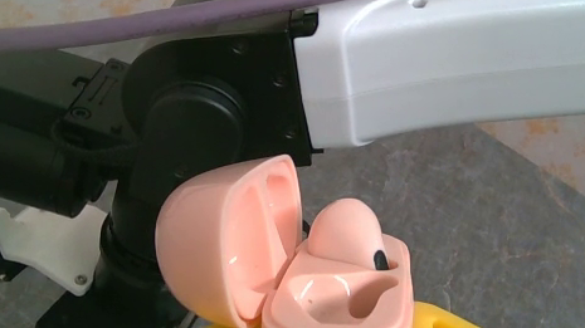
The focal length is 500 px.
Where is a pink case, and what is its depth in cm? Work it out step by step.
Position in the image: (234, 259)
Opposite edges: (183, 302), (412, 302)
Span in pixels = 412 − 183 = 229 px
Real span ≈ 3.1 cm
Distance = focal length × real span / span in pixels = 500 × 3.1 / 229 = 6.8 cm
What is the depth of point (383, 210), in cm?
54.7
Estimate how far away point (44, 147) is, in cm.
20.2
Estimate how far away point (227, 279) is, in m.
0.061
